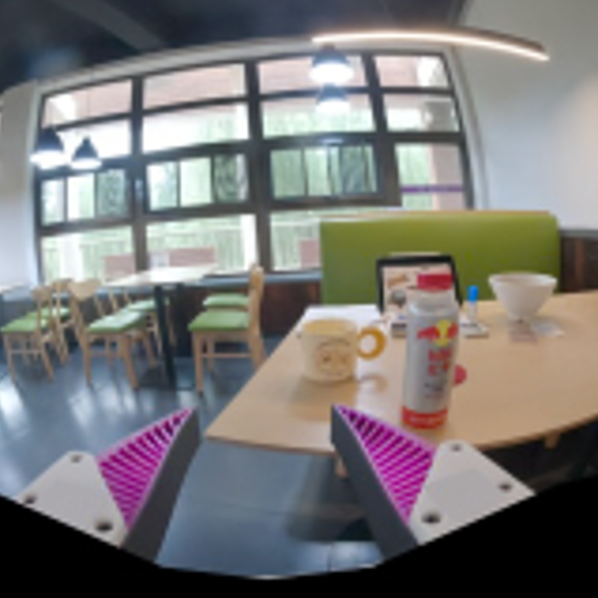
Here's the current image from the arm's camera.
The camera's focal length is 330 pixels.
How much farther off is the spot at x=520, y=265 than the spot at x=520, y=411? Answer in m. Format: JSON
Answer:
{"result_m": 1.02}
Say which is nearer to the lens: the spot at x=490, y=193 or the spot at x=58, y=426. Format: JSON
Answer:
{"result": "spot at x=58, y=426"}
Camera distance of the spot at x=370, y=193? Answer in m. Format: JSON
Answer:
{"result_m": 3.26}
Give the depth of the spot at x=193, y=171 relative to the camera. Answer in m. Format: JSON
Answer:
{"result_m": 3.09}
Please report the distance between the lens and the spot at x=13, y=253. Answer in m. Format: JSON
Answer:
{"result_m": 2.29}
